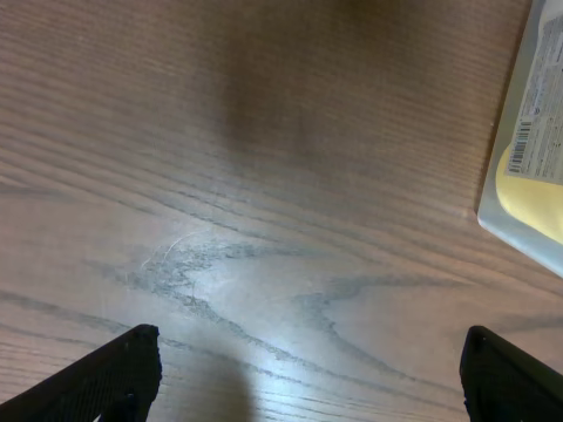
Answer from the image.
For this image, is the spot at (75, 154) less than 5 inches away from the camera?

no

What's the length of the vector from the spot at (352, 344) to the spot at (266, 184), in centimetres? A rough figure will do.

I get 12 centimetres.

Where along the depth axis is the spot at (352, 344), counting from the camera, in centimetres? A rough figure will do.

Estimated at 24 centimetres.

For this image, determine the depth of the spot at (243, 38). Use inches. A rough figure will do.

It's 8 inches away.

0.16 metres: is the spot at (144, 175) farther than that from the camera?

yes

